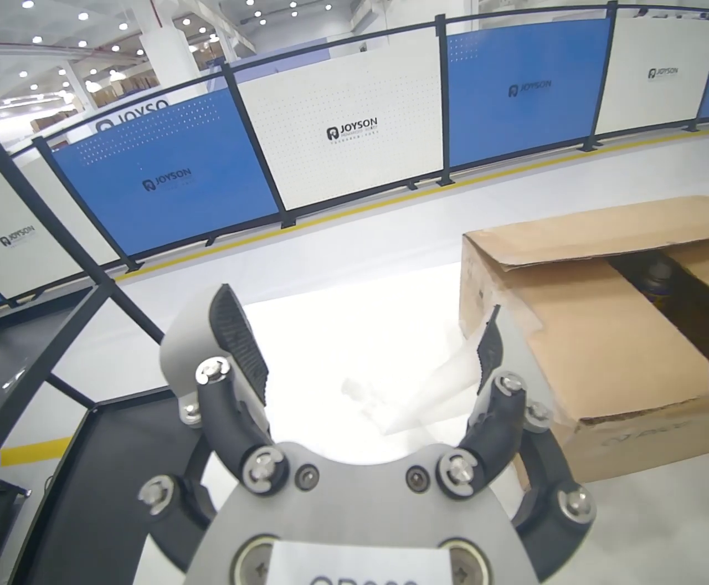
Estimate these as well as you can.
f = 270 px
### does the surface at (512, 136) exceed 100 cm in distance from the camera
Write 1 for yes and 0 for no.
1

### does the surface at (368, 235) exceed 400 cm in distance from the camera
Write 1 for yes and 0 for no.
0

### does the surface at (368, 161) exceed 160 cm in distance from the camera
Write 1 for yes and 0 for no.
1

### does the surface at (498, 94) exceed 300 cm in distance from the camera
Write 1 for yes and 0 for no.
0

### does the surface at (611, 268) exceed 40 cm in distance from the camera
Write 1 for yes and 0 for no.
0

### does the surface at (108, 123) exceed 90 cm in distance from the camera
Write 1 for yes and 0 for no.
1

